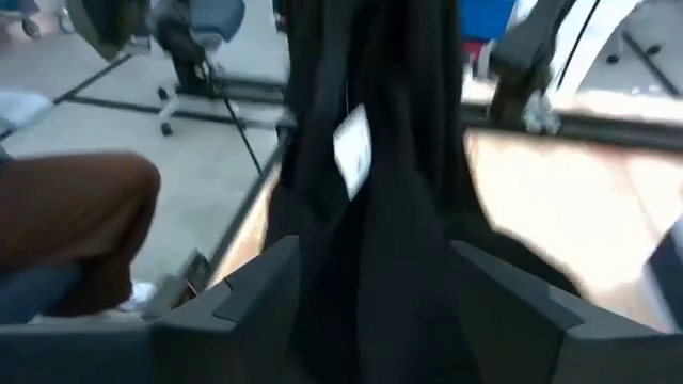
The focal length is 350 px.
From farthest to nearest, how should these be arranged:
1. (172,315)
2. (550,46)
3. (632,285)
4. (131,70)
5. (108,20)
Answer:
1. (131,70)
2. (108,20)
3. (550,46)
4. (632,285)
5. (172,315)

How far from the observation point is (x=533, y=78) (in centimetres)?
53.6

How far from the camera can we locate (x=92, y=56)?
248.3cm

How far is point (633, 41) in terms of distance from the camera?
2.506 meters

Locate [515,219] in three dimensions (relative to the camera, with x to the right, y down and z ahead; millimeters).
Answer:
(237, 32, 473)

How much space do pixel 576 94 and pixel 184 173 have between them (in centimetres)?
153.1

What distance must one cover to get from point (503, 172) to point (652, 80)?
240.4 cm

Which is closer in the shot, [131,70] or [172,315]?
[172,315]

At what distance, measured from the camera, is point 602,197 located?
49.7 cm

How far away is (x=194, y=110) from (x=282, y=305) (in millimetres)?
2127

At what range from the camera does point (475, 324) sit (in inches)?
3.46

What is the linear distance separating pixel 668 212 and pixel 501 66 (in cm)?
30.8

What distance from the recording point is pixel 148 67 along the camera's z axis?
7.641 ft

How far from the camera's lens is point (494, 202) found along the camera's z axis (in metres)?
0.495

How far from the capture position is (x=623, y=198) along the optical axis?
49.5 cm

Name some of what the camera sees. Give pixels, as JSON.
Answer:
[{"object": "garment", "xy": [385, 160]}, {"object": "white tag", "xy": [352, 144]}]

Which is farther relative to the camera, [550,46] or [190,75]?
[190,75]

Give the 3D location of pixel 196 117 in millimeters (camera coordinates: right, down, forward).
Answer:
(-814, -433, 1922)
